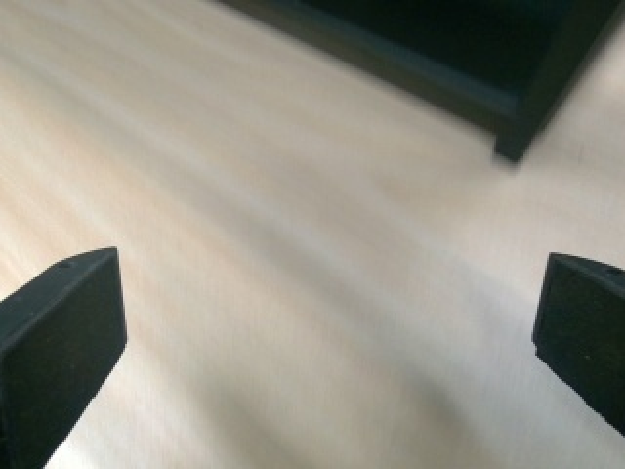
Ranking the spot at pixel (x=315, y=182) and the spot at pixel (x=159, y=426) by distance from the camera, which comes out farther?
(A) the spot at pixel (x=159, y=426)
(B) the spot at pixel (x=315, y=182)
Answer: (B) the spot at pixel (x=315, y=182)
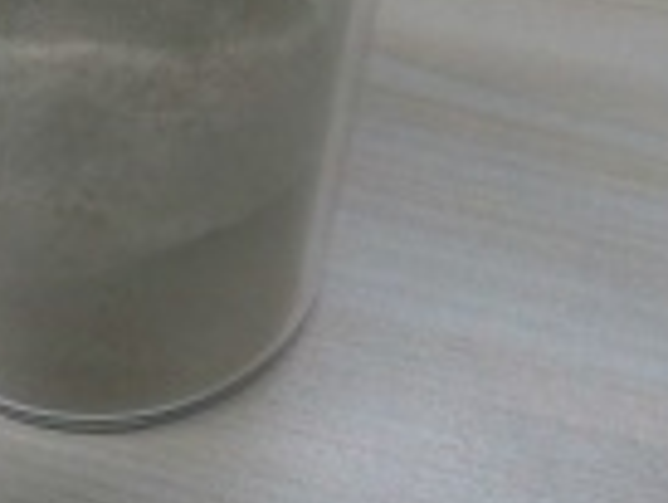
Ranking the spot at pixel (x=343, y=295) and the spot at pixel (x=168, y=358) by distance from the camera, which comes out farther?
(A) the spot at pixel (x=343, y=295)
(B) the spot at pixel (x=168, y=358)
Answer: (A) the spot at pixel (x=343, y=295)
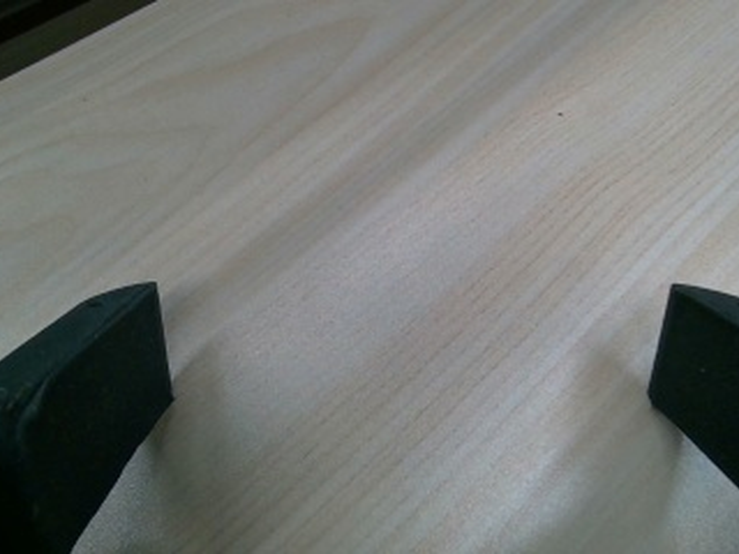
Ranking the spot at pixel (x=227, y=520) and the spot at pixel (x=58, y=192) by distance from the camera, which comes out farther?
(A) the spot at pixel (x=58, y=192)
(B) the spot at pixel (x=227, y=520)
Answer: (A) the spot at pixel (x=58, y=192)
